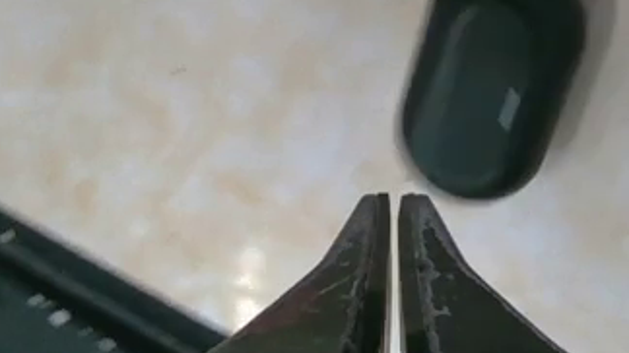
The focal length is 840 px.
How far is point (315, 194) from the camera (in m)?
0.282
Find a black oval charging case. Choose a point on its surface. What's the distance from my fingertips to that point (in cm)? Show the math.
Where the fingertips would meet: at (397, 209), depth ≈ 14.9 cm
Black oval charging case: at (501, 47), depth ≈ 20.3 cm
Ahead = object depth − fingertip depth = 20.3 − 14.9 = 5.4 cm
Right of the fingertips ≈ 2.4 cm
Down from the fingertips ≈ -3.1 cm
Straight-line distance = √(ahead² + right² + down²) = √(5.4² + 2.4² + (-3.1)²) = 6.7 cm
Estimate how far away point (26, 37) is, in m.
0.355
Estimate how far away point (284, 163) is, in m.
0.287
